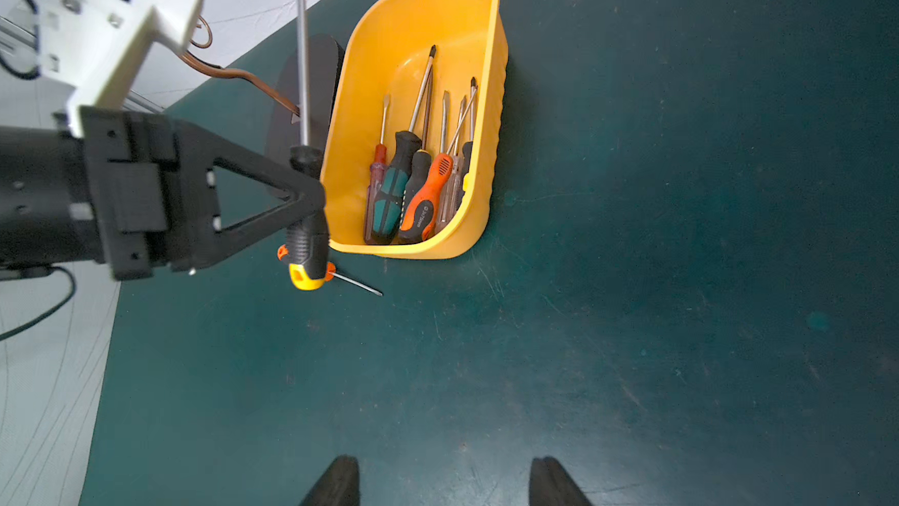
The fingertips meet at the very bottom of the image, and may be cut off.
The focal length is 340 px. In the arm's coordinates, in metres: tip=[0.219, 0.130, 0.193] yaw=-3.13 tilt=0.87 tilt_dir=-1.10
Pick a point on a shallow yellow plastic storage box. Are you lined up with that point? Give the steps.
Shallow yellow plastic storage box: pixel (448, 15)
Going straight down, the gripper lands at: (549, 427)
Error right in the picture ≈ -0.060 m
Error up in the picture ≈ 0.373 m
Picture right, in the arm's axes = (cos(yaw), sin(yaw)) = (cos(-3.13), sin(-3.13)) = (-1.000, -0.012)
Picture up, in the arm's axes = (-sin(yaw), cos(yaw)) = (0.012, -1.000)
Move = error right · picture right + error up · picture up = -0.060 · (-1.000, -0.012) + 0.373 · (0.012, -1.000) = (0.064, -0.372) m
Goal = tip + move = (0.219, 0.130) + (0.064, -0.372) = (0.283, -0.242) m
Length of the move = √(0.064² + (-0.372)²) = 0.377 m
Lined up (within 0.02 m)? 0.377 ≥ 0.02, so no
